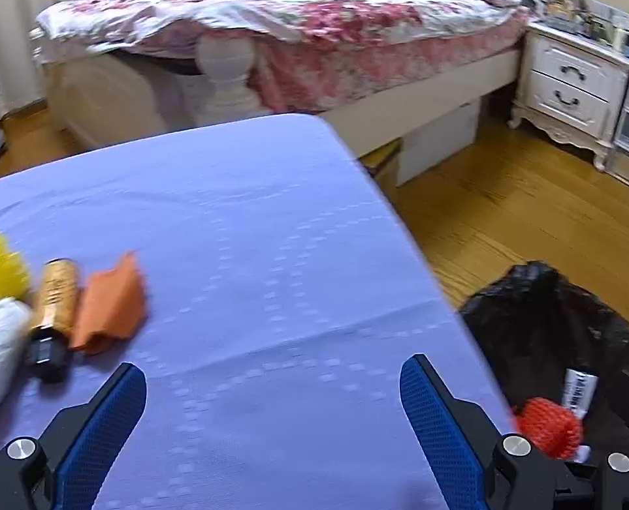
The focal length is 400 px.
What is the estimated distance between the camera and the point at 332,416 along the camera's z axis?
15.2 cm

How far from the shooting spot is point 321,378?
0.165 m

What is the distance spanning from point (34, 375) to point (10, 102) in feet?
9.379

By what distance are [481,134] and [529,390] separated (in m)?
1.563

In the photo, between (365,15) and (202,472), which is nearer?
(202,472)

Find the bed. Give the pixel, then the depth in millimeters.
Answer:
(299,14), 655 millimeters

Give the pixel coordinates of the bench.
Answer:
(234, 248)

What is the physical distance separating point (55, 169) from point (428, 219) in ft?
3.513

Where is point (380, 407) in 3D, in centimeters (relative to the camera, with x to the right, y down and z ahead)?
(2.8, 6.1, 15.4)

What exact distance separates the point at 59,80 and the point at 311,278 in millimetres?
1916

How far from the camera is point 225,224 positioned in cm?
24.3

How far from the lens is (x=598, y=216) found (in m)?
1.258

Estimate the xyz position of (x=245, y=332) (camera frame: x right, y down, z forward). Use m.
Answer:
(-0.032, 0.036, 0.183)

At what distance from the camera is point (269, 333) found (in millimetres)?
183

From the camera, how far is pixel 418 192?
1310 millimetres

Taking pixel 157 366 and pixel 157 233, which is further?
pixel 157 233

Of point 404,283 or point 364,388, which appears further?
point 404,283

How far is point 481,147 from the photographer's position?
5.178 ft

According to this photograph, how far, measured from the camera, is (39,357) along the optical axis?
0.148 m
